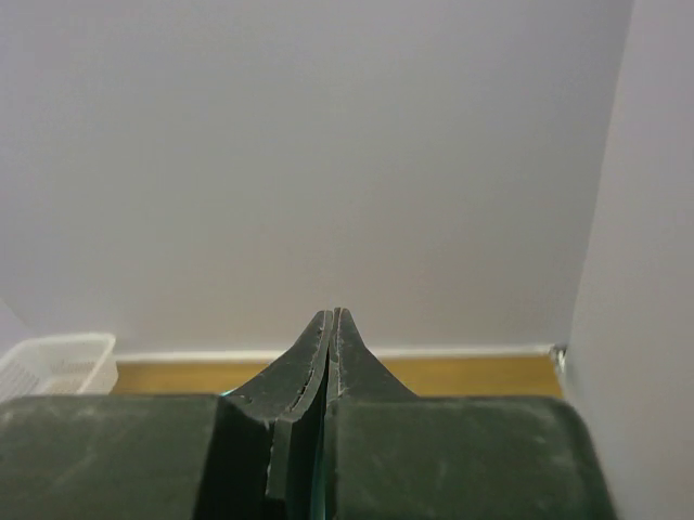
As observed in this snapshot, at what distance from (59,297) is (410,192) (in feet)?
2.583

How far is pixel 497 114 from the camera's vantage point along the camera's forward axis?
0.586 m

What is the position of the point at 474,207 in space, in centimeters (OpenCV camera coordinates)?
(19.7, -8.8, 67.5)

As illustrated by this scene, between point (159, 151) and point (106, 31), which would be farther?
point (159, 151)

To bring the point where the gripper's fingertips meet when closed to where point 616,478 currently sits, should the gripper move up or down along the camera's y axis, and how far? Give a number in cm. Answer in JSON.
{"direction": "down", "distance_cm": 29.3}

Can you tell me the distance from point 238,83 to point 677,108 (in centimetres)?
52.7

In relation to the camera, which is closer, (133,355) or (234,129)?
(234,129)

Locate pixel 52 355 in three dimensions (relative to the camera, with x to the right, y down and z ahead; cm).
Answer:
(-68.5, 21.4, 97.8)

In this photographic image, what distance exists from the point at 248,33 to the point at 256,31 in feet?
0.035

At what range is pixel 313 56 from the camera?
567 mm

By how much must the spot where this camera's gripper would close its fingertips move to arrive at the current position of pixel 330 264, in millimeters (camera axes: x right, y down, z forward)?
(-29, -16, 626)

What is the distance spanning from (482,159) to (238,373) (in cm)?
64.6

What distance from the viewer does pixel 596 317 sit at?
66.3 centimetres

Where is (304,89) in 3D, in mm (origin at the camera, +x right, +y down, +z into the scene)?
(-62, -242, 594)

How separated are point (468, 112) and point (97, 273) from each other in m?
0.761

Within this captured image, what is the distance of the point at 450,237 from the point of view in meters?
0.713

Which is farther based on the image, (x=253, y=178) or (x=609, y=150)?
(x=253, y=178)

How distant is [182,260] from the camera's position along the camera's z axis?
2.650ft

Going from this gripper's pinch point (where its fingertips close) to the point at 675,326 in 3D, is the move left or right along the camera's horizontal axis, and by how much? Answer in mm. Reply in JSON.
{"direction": "right", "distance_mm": 357}

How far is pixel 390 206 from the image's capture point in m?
0.691

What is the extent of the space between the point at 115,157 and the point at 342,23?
422mm

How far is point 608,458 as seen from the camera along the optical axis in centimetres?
63.8

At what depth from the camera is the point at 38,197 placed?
0.758 m

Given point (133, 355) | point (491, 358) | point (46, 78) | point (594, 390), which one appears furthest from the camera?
point (133, 355)

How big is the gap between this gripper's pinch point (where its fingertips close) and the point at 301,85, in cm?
51.9

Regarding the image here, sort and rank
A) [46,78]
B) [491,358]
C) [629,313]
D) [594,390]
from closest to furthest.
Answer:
1. [629,313]
2. [46,78]
3. [594,390]
4. [491,358]

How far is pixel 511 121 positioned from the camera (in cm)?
59.0
